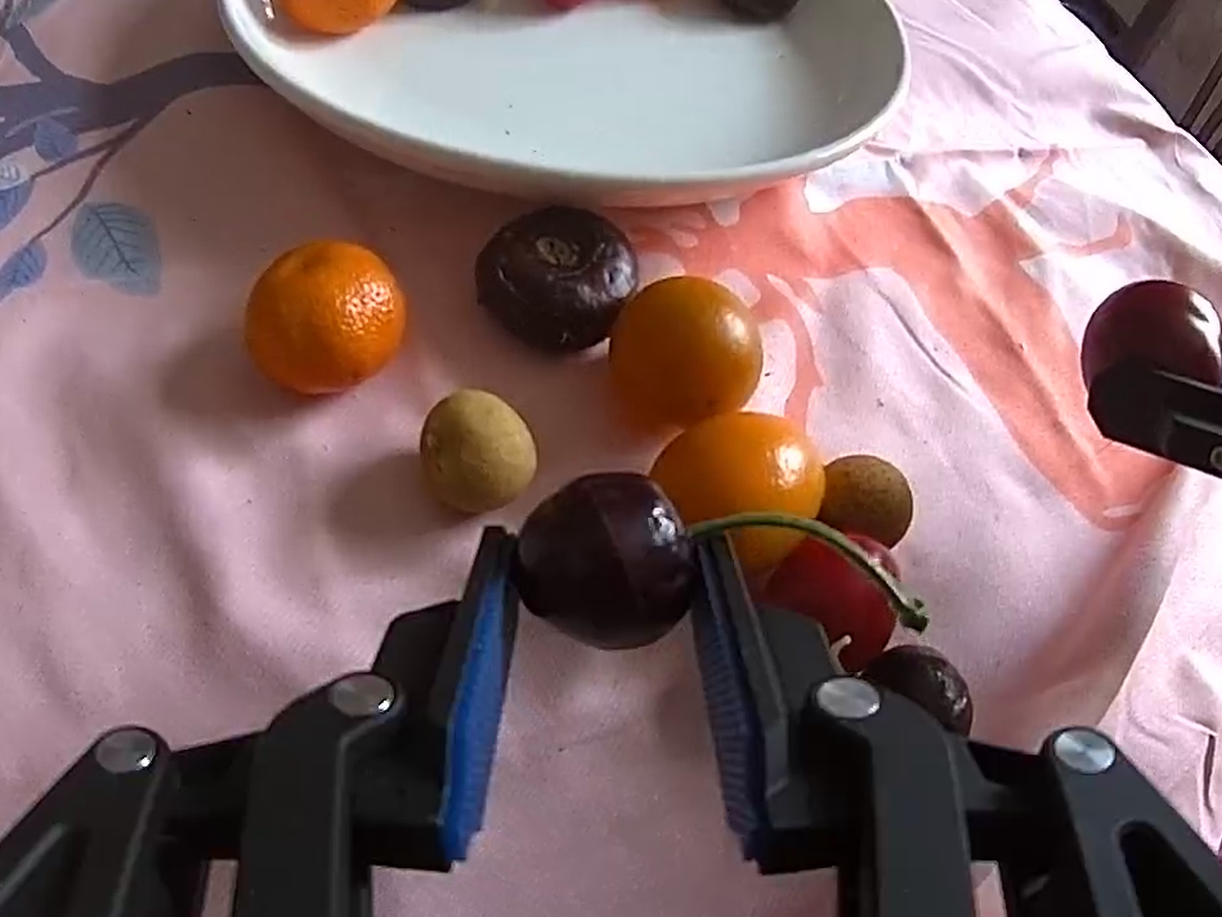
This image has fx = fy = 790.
Measured across, the dark cherry comes to 2.6 cm.
